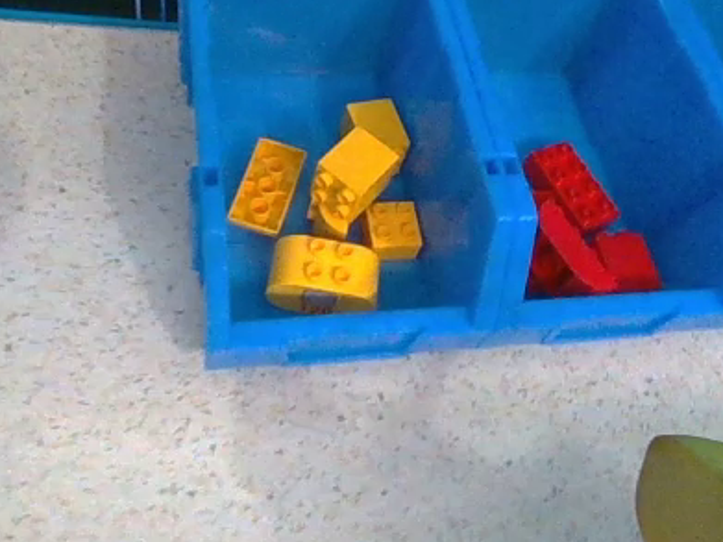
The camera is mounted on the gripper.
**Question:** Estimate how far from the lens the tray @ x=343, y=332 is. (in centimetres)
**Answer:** About 37.5 centimetres.

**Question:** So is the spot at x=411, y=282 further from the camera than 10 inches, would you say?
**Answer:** Yes.

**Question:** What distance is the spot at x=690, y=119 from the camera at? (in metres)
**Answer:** About 0.438 metres.

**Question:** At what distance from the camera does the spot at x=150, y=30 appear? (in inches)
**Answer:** About 20.7 inches.

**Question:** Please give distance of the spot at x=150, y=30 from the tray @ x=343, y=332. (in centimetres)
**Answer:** About 30.3 centimetres.

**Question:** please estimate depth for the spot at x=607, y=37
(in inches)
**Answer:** About 19.9 inches.

